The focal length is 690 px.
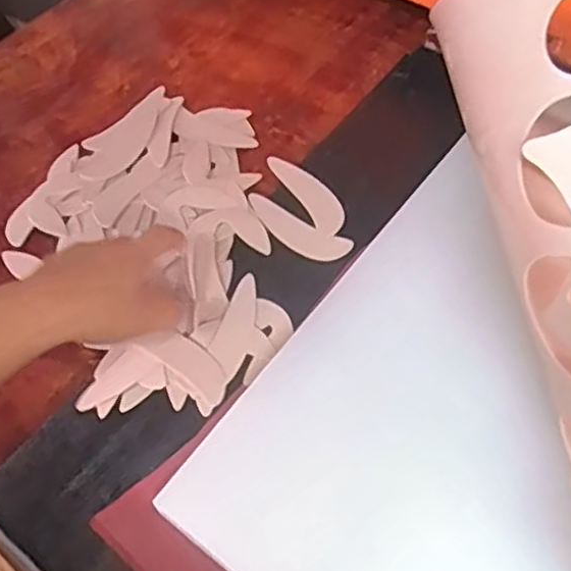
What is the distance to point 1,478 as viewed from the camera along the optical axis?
1.636ft

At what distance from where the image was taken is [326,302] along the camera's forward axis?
1.702 ft

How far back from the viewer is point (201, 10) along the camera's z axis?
2.565 feet

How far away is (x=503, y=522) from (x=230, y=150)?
396 millimetres

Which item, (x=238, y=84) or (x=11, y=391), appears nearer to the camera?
(x=11, y=391)

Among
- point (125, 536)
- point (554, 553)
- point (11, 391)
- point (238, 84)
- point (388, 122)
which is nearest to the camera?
point (554, 553)

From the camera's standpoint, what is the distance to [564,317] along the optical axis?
1.204 feet

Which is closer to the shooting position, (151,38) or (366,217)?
(366,217)

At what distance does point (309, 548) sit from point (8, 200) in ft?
1.348

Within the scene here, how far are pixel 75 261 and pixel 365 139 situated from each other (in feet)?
0.983

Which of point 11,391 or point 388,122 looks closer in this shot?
point 11,391

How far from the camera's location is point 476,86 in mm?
446

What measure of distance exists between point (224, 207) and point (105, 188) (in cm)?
11.1

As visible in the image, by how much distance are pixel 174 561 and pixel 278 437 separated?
0.102m

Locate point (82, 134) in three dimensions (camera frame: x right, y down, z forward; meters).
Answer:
(-0.201, -0.150, 0.686)

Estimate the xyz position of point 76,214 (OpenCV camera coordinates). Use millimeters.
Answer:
(-183, -63, 612)

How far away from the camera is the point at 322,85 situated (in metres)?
0.691

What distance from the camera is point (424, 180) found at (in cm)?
57.4

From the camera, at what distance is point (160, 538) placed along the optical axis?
0.453 meters

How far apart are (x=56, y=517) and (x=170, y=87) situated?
429 millimetres

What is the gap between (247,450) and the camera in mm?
474

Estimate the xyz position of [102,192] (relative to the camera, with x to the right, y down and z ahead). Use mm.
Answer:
(-162, -83, 616)

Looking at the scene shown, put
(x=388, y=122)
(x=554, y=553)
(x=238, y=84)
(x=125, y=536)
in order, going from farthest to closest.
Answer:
(x=238, y=84)
(x=388, y=122)
(x=125, y=536)
(x=554, y=553)
